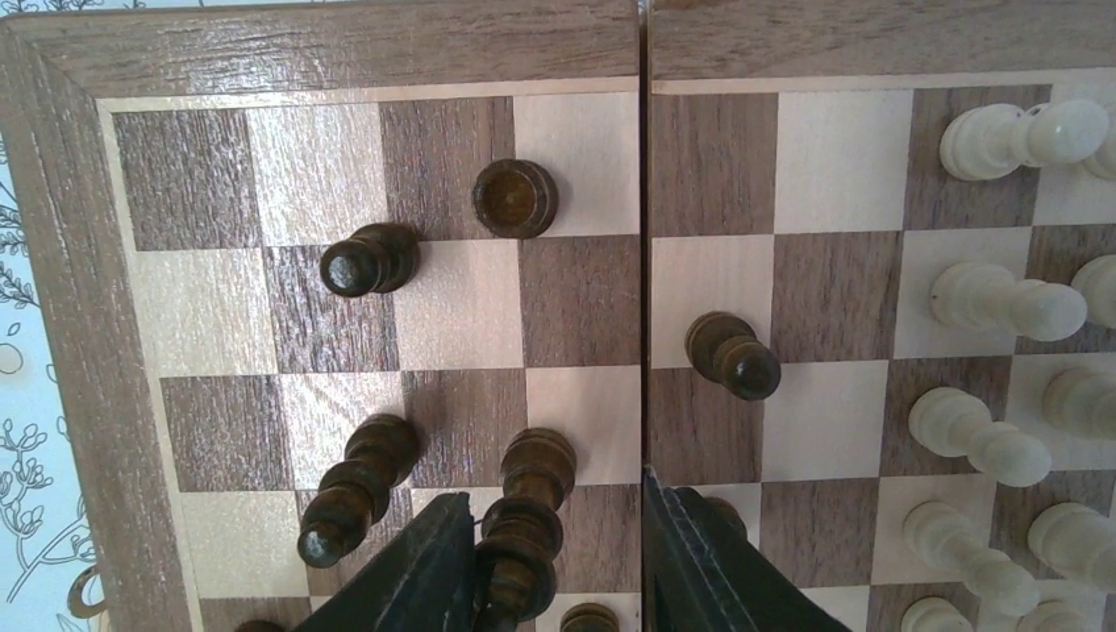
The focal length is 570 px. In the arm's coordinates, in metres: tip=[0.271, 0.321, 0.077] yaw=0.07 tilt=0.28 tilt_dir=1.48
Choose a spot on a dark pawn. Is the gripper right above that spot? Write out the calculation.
Dark pawn: at (731, 356)
Spot straight below the gripper: (568, 465)
Offset right in the image ≈ 0.031 m
Offset up in the image ≈ 0.024 m
Image right, in the arm's axes = (cos(yaw), sin(yaw)) = (cos(0.07), sin(0.07)) = (0.998, 0.070)
Image up, in the arm's axes = (-sin(yaw), cos(yaw)) = (-0.070, 0.998)
Move = offset right × image right + offset up × image up = 0.031 × (0.998, 0.070) + 0.024 × (-0.070, 0.998) = (0.029, 0.026) m
Target = tip + move = (0.271, 0.321) + (0.029, 0.026) = (0.300, 0.347) m
Distance to move = √(0.029² + 0.026²) = 0.039 m
Lined up (within 0.02 m)? 0.039 ≥ 0.02, so no
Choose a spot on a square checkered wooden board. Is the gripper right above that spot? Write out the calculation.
Square checkered wooden board: at (490, 352)
Spot straight below the gripper: (568, 465)
Offset right in the image ≈ -0.019 m
Offset up in the image ≈ 0.019 m
Image right, in the arm's axes = (cos(yaw), sin(yaw)) = (cos(0.07), sin(0.07)) = (0.998, 0.070)
Image up, in the arm's axes = (-sin(yaw), cos(yaw)) = (-0.070, 0.998)
Move = offset right × image right + offset up × image up = -0.019 × (0.998, 0.070) + 0.019 × (-0.070, 0.998) = (-0.020, 0.018) m
Target = tip + move = (0.271, 0.321) + (-0.020, 0.018) = (0.251, 0.339) m
Distance to move = √((-0.020)² + 0.018²) = 0.027 m
Lined up (within 0.02 m)? 0.027 ≥ 0.02, so no
